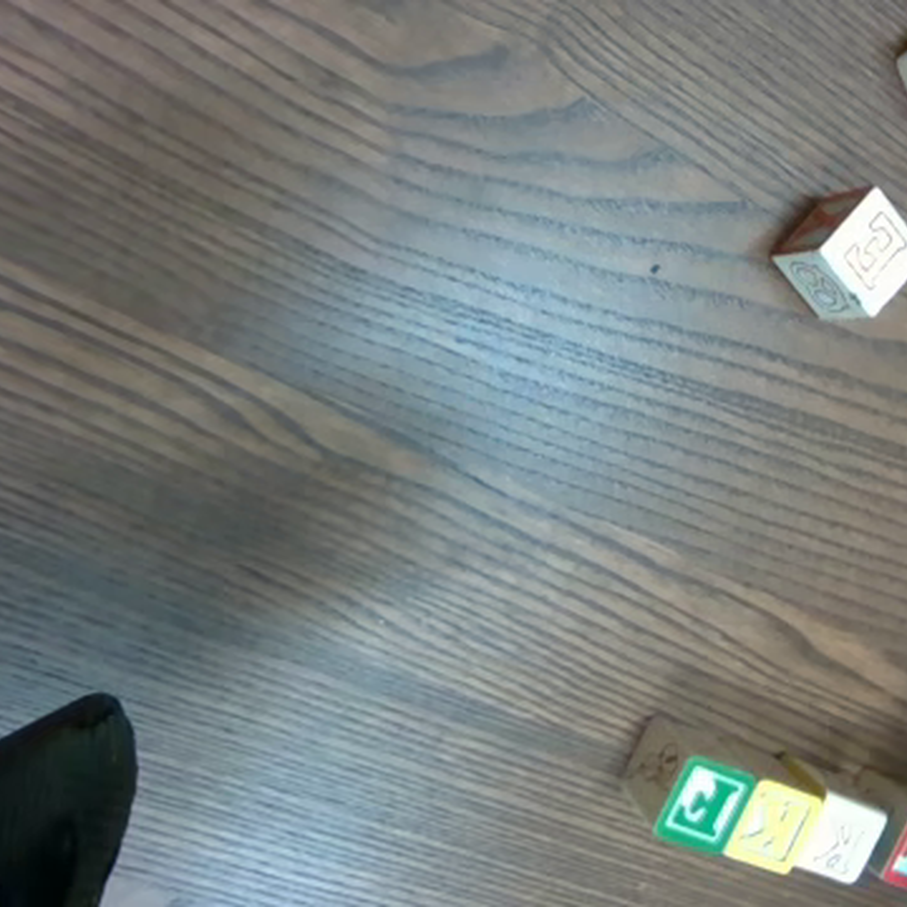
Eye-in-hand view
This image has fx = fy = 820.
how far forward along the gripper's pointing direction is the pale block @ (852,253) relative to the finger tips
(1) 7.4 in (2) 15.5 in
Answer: 1
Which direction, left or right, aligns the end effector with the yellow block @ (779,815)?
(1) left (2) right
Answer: 2
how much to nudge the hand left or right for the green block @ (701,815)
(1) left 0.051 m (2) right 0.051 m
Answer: 2
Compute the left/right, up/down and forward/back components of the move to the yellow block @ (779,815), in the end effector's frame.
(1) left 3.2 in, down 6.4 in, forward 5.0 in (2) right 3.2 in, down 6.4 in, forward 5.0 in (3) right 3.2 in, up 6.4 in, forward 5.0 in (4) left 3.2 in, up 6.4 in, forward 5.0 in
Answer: 2
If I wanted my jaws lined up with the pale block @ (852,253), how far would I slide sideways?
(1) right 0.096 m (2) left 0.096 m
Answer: 1
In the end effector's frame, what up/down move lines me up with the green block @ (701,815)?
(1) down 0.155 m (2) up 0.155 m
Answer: 1
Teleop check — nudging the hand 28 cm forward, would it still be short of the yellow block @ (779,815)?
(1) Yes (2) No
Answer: 2
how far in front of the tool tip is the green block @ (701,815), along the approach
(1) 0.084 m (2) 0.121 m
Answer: 2
